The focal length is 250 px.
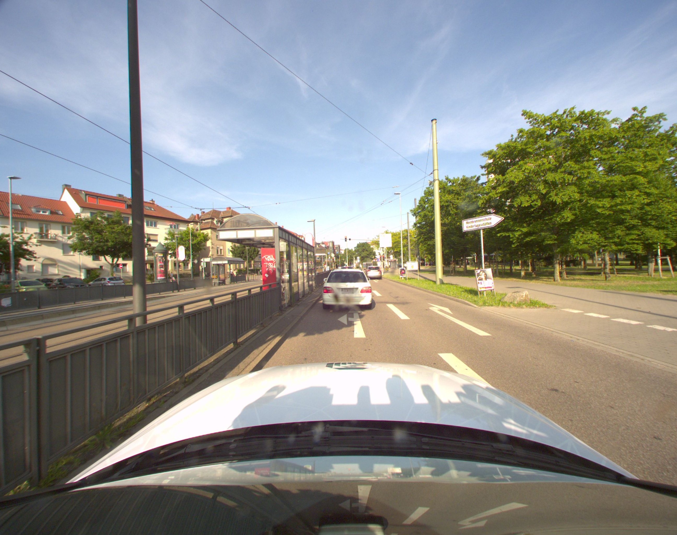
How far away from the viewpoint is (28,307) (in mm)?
10965

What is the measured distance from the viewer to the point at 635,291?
948 centimetres

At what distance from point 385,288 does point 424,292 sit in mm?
3872

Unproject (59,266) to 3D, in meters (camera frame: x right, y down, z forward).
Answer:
(-43.99, 0.01, 39.25)

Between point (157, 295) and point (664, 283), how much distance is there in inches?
1121

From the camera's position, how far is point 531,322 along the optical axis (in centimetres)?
664

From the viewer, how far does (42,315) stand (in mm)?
9135

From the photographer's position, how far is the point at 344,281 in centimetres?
835

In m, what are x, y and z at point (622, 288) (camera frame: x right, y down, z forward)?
(11.52, 0.90, 10.46)

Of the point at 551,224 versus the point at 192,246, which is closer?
the point at 551,224

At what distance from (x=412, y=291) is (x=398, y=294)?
2.09 meters

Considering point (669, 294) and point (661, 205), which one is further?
point (661, 205)

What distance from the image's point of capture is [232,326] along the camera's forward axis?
4.43m

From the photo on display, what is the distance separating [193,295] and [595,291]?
2187cm

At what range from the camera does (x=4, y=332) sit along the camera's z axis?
7.90 meters

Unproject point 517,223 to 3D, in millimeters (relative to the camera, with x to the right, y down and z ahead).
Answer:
(10885, -2644, 15858)

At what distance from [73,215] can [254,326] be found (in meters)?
56.8

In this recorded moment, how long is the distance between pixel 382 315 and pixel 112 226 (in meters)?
44.8

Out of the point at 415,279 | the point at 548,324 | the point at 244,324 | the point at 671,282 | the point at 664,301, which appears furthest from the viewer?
the point at 415,279

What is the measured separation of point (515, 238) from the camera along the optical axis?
15.1 m

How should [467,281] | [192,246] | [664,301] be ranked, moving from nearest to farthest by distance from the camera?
[664,301] → [467,281] → [192,246]

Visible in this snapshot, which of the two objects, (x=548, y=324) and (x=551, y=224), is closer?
(x=548, y=324)

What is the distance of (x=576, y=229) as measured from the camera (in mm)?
13515
